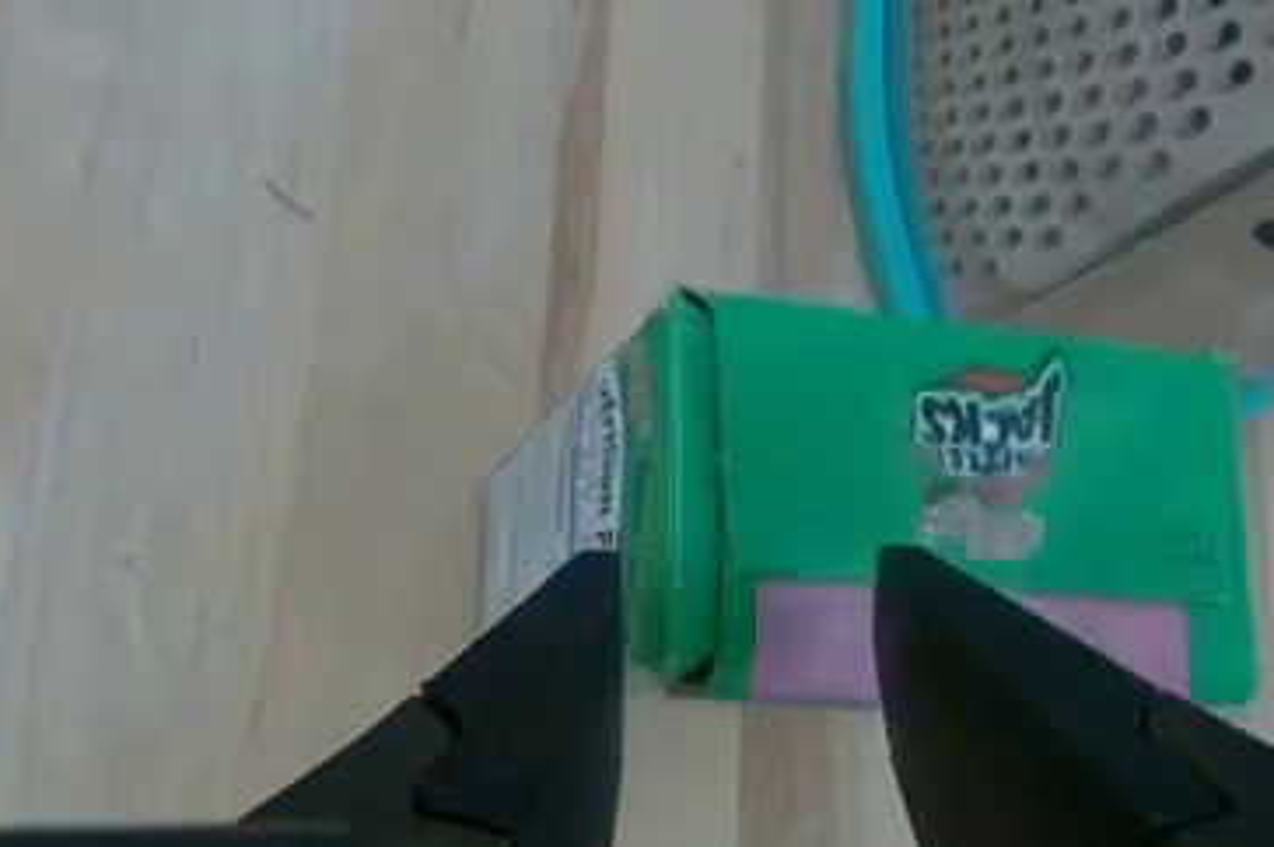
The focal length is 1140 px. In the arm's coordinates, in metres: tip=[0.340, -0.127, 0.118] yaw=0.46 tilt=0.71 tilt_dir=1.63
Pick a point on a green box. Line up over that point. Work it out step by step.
Green box: pixel (950, 505)
Going straight down, the gripper lands at: (719, 594)
Offset right in the image ≈ 0.026 m
Offset up in the image ≈ 0.010 m
Image right, in the arm's axes = (cos(yaw), sin(yaw)) = (cos(0.46), sin(0.46)) = (0.896, 0.444)
Image up, in the arm's axes = (-sin(yaw), cos(yaw)) = (-0.444, 0.896)
Move = offset right × image right + offset up × image up = 0.026 × (0.896, 0.444) + 0.010 × (-0.444, 0.896) = (0.019, 0.021) m
Target = tip + move = (0.340, -0.127) + (0.019, 0.021) = (0.359, -0.106) m
Distance to move = √(0.019² + 0.021²) = 0.028 m
Lined up before the move (within 0.02 m)? 0.028 ≥ 0.02, so no
